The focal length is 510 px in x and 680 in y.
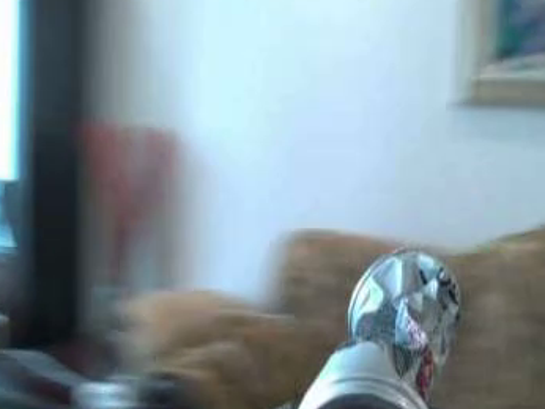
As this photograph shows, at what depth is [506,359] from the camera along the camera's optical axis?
3.605 ft

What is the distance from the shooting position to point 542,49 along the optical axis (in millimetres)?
1298

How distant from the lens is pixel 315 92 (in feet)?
5.302

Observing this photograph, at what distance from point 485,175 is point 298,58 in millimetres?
637

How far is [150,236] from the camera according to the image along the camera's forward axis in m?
1.865

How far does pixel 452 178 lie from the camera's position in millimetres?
1410

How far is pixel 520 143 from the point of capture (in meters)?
1.327

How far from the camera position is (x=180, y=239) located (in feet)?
6.021

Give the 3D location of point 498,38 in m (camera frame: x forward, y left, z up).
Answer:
(1.348, -0.606, 0.334)

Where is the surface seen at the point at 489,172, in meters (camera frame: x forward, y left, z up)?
(1.363, -0.595, 0.067)

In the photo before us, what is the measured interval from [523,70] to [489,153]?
18.2 cm

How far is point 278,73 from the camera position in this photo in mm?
1676

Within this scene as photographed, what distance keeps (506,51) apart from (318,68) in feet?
1.810

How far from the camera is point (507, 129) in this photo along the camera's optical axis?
1.345 meters

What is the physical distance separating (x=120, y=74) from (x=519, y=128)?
4.480ft

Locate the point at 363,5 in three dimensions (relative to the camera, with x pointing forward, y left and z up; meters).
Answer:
(1.550, -0.274, 0.443)

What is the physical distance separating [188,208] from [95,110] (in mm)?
472
